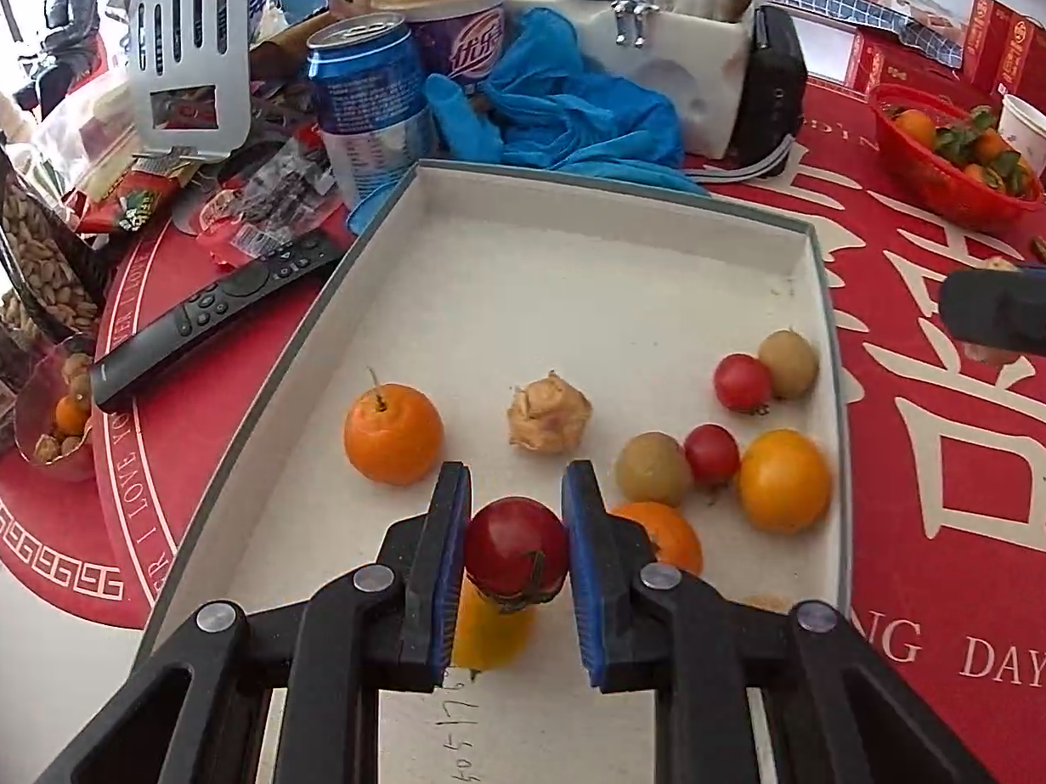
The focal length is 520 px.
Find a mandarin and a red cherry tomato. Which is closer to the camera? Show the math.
Mandarin: pixel (392, 433), depth ≈ 16.9 cm
Red cherry tomato: pixel (516, 546), depth ≈ 10.2 cm
Compare the depths: 10.2 < 16.9
Closer to the camera: red cherry tomato
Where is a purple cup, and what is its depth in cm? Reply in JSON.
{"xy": [455, 24], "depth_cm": 24.7}
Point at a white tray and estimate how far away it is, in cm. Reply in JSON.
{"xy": [578, 270], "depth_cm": 25.2}
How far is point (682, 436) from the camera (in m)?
0.194
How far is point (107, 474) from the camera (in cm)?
19.9
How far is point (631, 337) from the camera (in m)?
0.225
